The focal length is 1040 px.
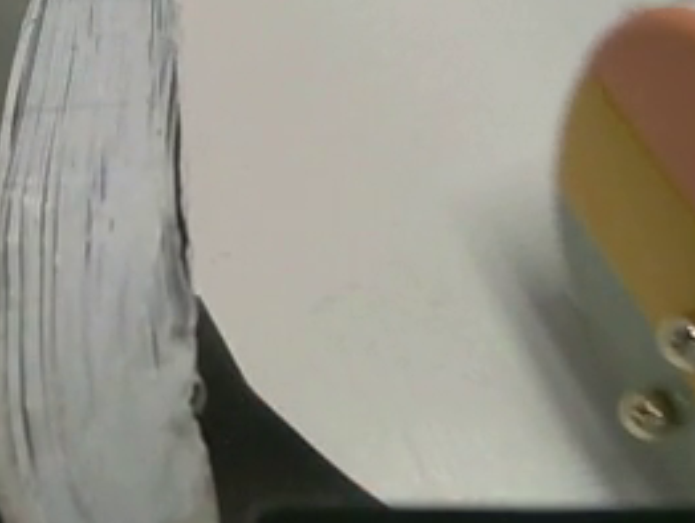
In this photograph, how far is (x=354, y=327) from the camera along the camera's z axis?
22.59 inches

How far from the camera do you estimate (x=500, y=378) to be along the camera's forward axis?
0.559 metres

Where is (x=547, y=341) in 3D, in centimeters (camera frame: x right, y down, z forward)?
(10.2, 4.1, 56.8)

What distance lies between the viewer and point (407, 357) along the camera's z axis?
565mm

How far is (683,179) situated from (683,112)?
27 mm

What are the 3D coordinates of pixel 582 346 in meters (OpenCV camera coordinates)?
(0.119, 0.043, 0.566)

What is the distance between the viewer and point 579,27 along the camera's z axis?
674mm

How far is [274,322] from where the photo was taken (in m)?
0.577

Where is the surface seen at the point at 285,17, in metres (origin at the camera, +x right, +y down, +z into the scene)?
(-0.042, -0.163, 0.690)

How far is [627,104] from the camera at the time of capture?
0.413m

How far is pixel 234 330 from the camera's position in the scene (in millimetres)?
574

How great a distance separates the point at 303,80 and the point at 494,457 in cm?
26.4

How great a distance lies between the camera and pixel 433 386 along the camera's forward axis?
556 mm

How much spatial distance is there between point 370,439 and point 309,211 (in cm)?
14.2

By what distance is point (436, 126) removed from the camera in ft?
2.102
